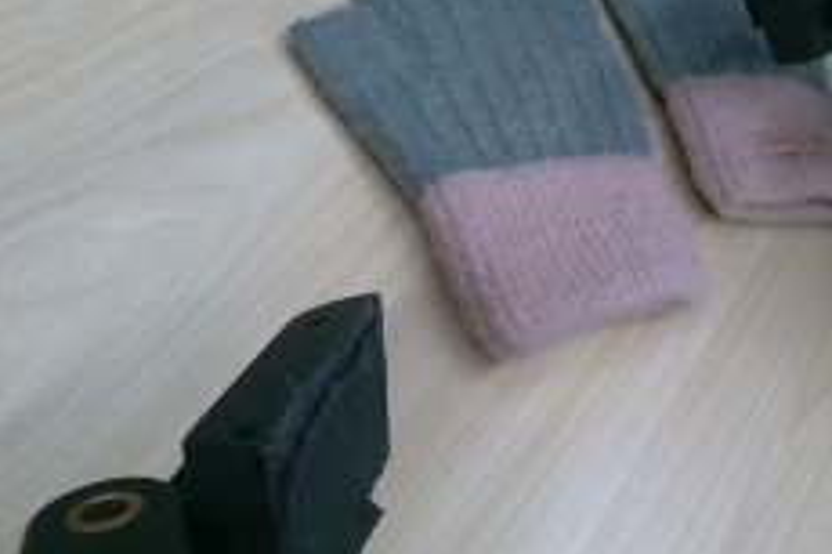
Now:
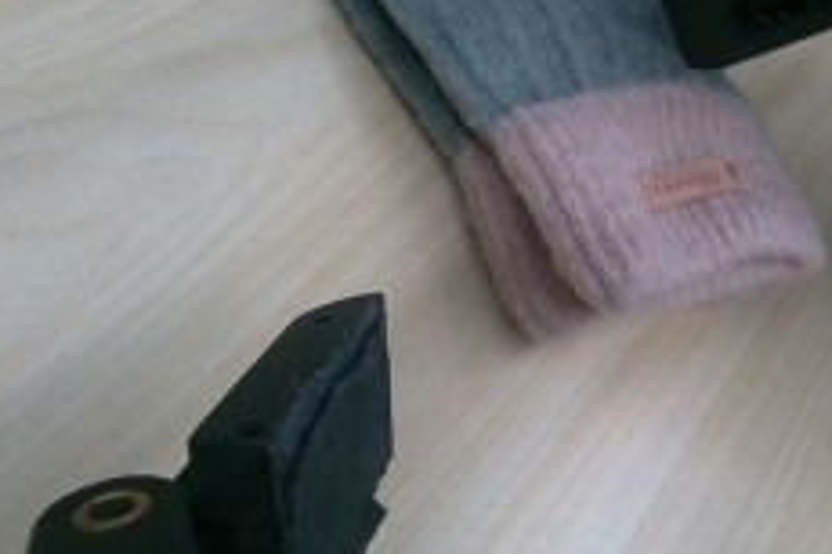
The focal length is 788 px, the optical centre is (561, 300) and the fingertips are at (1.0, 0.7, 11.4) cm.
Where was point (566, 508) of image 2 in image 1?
[534, 507]
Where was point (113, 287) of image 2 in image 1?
[124, 340]
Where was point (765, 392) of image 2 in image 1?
[721, 391]
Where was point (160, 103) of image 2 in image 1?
[155, 176]
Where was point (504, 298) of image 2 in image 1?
[468, 324]
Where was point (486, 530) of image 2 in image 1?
[461, 530]
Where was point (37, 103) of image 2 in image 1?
[50, 186]
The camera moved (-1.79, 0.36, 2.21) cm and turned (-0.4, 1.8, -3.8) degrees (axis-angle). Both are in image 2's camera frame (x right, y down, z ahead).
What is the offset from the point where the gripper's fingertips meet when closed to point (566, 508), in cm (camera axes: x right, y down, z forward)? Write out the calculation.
Match in image 1: (534, 507)
Lens distortion: small
Without the rotation = (534, 507) rotated by (0.4, -1.8, 3.8) degrees = (496, 498)
Shift in x = 496 − 566 = -70 px
Pixels from centre = 496 − 561 = -65 px
Depth = (focal length × move right − pixels from centre × move ahead) ÷ shift = (788 × (-1.79) − (-65) × 2.21) ÷ (-70) = (-1410.52 − (-143.65)) ÷ (-70) = -1266.87 ÷ (-70) = 18.1 cm
Right of the camera = (x − centre x) × depth ÷ focal length = (566 − 561) × 18.1 ÷ 788 = 0.1 cm
Down from the camera = (y − centre y) × depth ÷ focal length = (508 − 300) × 18.1 ÷ 788 = 4.8 cm
From the fingertips = (right, down, depth) − fingertips = (0.1, 4.8, 18.1) − (1.0, 0.7, 11.4) = (-0.9, 4.1, 6.7) cm
Would closing now pinch that exact spot? no
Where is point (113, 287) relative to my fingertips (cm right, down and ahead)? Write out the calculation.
Match in image 1: (124, 340)
Lens distortion: small
Without the rotation = (124, 340) rotated by (0.4, -1.8, 3.8) degrees = (90, 305)
Shift in x = 90 − 113 = -23 px
Pixels from centre = 90 − 561 = -471 px
Depth = (focal length × move right − pixels from centre × move ahead) ÷ shift = (788 × (-1.79) − (-471) × 2.21) ÷ (-23) = (-1410.52 − (-1040.91)) ÷ (-23) = -369.61 ÷ (-23) = 16.1 cm
Right of the camera = (x − centre x) × depth ÷ focal length = (113 − 561) × 16.1 ÷ 788 = -9.2 cm
Down from the camera = (y − centre y) × depth ÷ focal length = (287 − 300) × 16.1 ÷ 788 = -0.3 cm
From the fingertips = (right, down, depth) − fingertips = (-9.2, -0.3, 16.1) − (1.0, 0.7, 11.4) = (-10.2, -1.0, 4.7) cm
Would closing now pinch that exact spot? no
